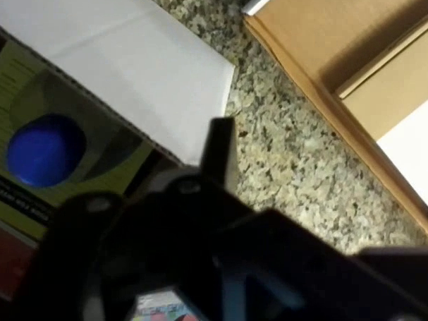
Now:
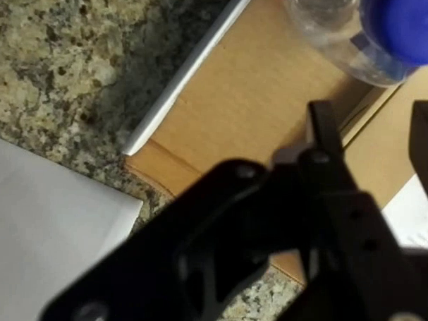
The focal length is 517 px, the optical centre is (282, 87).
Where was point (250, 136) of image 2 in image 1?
[331, 29]
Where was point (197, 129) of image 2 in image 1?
[292, 14]
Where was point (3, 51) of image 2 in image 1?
out of view
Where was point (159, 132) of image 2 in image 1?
[262, 11]
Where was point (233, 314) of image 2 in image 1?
[281, 178]
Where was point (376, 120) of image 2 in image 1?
out of view
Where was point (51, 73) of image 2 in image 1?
out of view
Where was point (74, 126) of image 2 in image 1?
out of view
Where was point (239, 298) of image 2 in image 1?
[289, 166]
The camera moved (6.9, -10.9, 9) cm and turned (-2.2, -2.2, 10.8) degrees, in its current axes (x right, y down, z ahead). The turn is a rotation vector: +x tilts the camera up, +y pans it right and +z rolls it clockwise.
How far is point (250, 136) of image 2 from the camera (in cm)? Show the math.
Same point in image 1: (331, 29)
Lens distortion: small
Without the rotation = (331, 29) rotated by (2.2, 2.2, -10.8) degrees = (338, -1)
Parallax in y = -1 - 136 = -137 px
Pixels from centre = -1 - 87 = -88 px
Depth = (focal length * move down - pixels from centre * move ahead) / parallax = (517 * (-10.9) - (-88) * 9) / (-137) = (-5635.3 - (-792)) / (-137) = -4843.3 / (-137) = 35.4 cm
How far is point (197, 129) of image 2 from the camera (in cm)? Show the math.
Same point in image 1: (292, 14)
Lens distortion: small
Without the rotation = (292, 14) rotated by (2.2, 2.2, -10.8) degrees = (296, -9)
Parallax in y = -9 - 129 = -138 px
Pixels from centre = -9 - 87 = -96 px
Depth = (focal length * move down - pixels from centre * move ahead) / parallax = (517 * (-10.9) - (-96) * 9) / (-138) = (-5635.3 - (-864)) / (-138) = -4771.3 / (-138) = 34.6 cm
